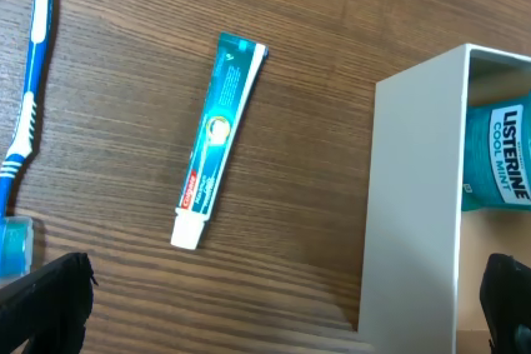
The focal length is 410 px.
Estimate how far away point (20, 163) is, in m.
0.233
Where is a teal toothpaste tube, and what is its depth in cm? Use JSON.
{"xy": [240, 53], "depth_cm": 27.7}
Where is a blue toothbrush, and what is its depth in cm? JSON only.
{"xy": [9, 229], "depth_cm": 22.3}
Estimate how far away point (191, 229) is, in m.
0.246
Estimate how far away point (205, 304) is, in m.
0.260
